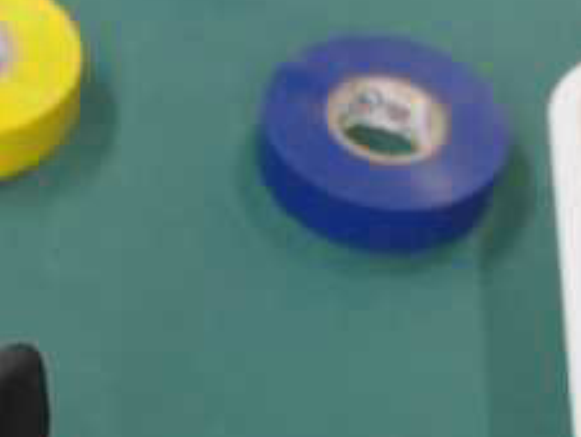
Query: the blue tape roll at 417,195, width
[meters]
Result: 0.073
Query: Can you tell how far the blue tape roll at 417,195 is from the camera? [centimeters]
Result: 47.3
